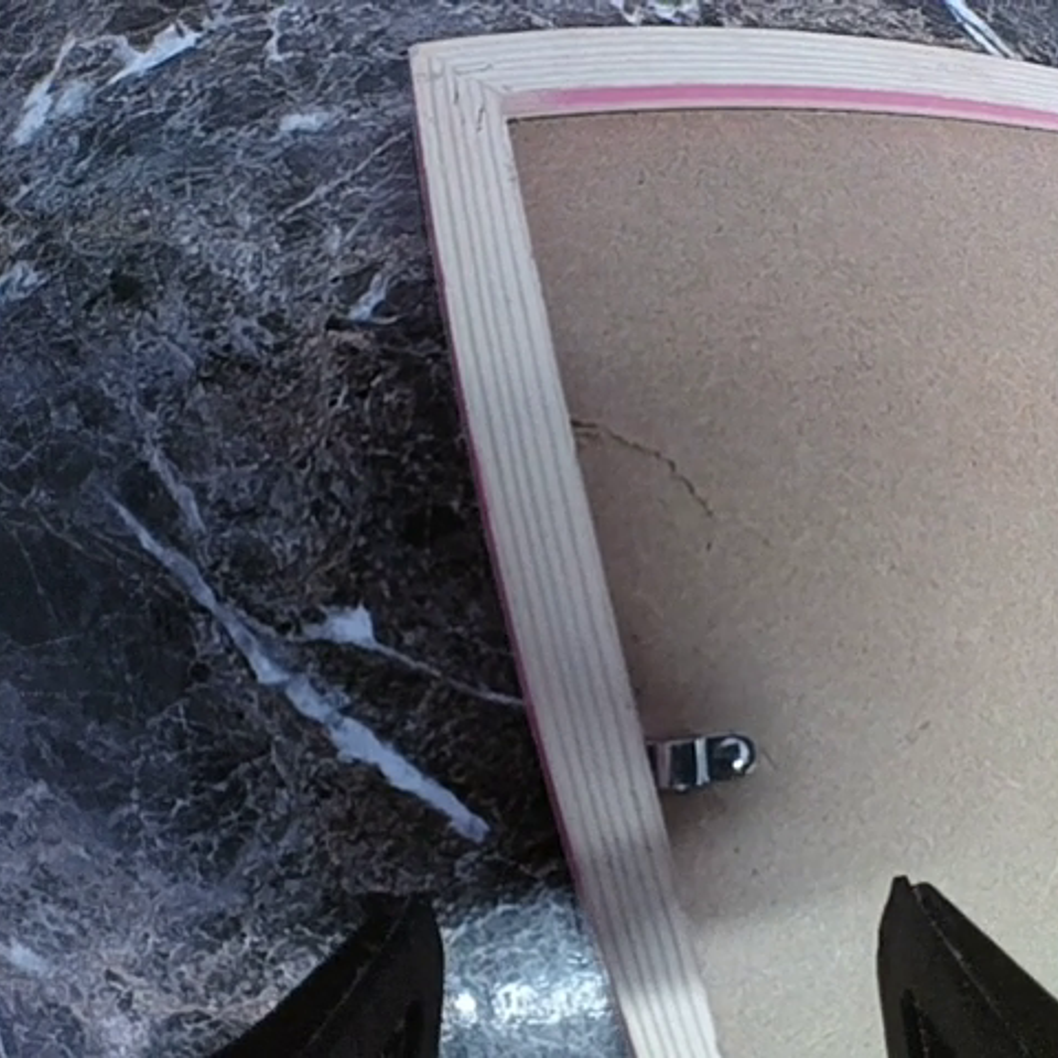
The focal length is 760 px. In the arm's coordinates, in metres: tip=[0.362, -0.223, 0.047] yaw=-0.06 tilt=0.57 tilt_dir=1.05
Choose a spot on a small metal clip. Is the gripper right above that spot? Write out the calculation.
Small metal clip: pixel (686, 765)
Going straight down, the gripper lands at: (626, 881)
Error right in the picture ≈ 0.011 m
Error up in the picture ≈ 0.019 m
Picture right, in the arm's axes = (cos(yaw), sin(yaw)) = (cos(-0.06), sin(-0.06)) = (0.998, -0.060)
Picture up, in the arm's axes = (-sin(yaw), cos(yaw)) = (0.060, 0.998)
Move = error right × picture right + error up × picture up = 0.011 × (0.998, -0.060) + 0.019 × (0.060, 0.998) = (0.012, 0.018) m
Target = tip + move = (0.362, -0.223) + (0.012, 0.018) = (0.374, -0.205) m
Length of the move = √(0.012² + 0.018²) = 0.022 m
Lined up (within 0.02 m)? 0.022 ≥ 0.02, so no
